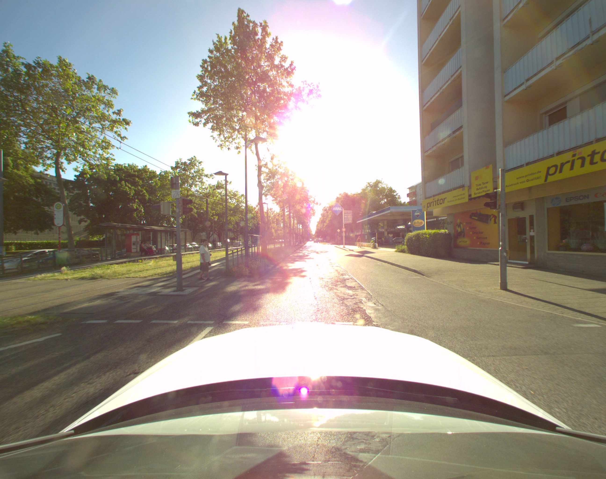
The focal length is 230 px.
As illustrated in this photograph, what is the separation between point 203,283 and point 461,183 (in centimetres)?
1298

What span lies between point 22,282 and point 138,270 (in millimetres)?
3655

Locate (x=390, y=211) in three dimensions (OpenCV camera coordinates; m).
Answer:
(10.72, -3.43, 29.33)

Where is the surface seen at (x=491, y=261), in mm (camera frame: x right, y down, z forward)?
(9637, 1196, 11840)

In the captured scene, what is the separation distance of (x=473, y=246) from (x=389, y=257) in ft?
16.2

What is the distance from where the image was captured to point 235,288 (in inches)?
276

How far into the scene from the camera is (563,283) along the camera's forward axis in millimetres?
6767

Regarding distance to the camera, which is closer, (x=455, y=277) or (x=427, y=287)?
(x=427, y=287)

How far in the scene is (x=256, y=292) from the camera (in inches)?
256

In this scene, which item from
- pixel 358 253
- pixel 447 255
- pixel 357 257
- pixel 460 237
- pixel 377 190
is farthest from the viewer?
pixel 377 190

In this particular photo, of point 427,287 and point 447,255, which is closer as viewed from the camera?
point 427,287

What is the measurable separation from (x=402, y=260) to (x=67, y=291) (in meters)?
14.8

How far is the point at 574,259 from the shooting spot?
8244mm

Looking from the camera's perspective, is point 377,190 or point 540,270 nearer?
point 540,270

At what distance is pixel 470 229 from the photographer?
13.3 m

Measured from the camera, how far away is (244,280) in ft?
28.4

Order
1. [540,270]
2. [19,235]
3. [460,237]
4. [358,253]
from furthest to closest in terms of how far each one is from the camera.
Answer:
[19,235]
[358,253]
[460,237]
[540,270]

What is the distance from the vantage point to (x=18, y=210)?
2858cm

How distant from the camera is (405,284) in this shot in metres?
7.58

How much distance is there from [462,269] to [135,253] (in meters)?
22.9

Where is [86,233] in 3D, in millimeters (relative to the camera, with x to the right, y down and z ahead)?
(-41304, -921, 42350)

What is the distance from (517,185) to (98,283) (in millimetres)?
15876

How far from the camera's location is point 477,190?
1049 centimetres
